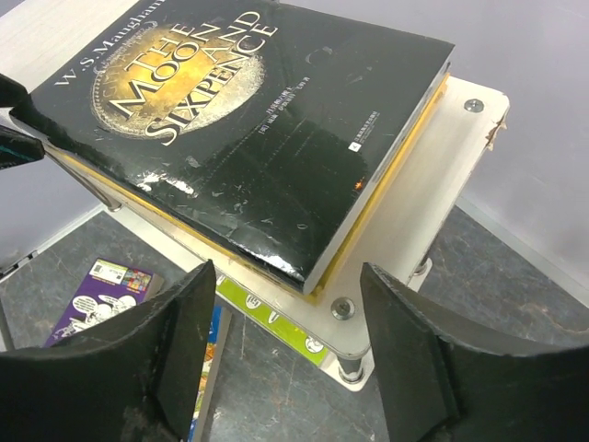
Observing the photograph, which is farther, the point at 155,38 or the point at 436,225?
the point at 155,38

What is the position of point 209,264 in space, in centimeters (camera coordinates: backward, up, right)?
(-14.2, -1.7, -3.3)

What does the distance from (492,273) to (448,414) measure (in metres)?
0.526

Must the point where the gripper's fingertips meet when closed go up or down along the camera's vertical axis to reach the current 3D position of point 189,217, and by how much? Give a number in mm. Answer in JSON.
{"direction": "up", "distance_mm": 22}

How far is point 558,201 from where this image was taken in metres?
0.455

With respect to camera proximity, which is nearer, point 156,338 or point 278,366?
point 156,338

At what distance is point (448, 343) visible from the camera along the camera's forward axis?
0.069 m

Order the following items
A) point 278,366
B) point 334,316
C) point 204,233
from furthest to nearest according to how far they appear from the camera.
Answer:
1. point 278,366
2. point 334,316
3. point 204,233

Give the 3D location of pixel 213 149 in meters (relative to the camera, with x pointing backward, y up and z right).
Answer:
(-0.174, 0.035, -0.039)

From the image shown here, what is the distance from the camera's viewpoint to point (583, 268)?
48.9cm

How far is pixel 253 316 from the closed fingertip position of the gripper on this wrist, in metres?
0.327

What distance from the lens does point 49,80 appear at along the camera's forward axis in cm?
22.4

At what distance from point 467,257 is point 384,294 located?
488mm

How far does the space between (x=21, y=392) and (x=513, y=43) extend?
474mm

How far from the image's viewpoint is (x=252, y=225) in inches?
5.94

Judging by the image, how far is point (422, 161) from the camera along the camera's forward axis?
0.218m

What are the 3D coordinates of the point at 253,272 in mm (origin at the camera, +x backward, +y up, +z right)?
(-199, -28, -22)

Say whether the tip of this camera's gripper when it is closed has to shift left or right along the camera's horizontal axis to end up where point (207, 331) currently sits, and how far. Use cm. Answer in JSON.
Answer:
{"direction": "left", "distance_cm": 3.0}

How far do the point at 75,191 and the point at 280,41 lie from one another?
25.18 inches

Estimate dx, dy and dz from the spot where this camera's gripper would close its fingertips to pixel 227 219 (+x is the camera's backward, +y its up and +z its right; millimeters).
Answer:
(-5, 22, -26)

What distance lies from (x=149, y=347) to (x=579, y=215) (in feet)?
1.749

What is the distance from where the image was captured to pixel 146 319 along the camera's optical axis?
88 mm

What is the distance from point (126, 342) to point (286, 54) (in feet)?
0.574

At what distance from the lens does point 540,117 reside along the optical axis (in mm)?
404

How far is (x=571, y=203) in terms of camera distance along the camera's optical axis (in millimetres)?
443

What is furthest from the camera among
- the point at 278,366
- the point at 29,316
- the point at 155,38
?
the point at 29,316

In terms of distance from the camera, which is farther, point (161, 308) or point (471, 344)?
point (161, 308)
